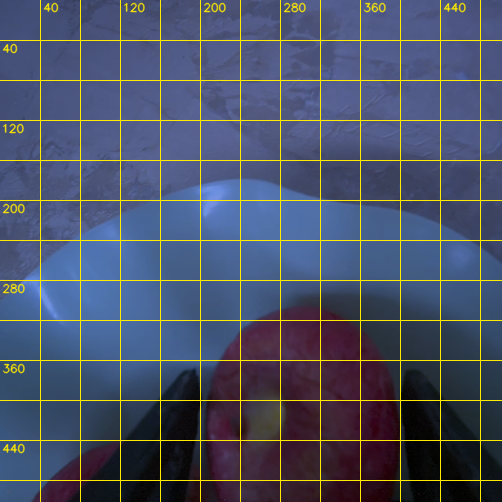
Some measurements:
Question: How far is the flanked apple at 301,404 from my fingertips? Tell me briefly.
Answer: Something like 2 cm.

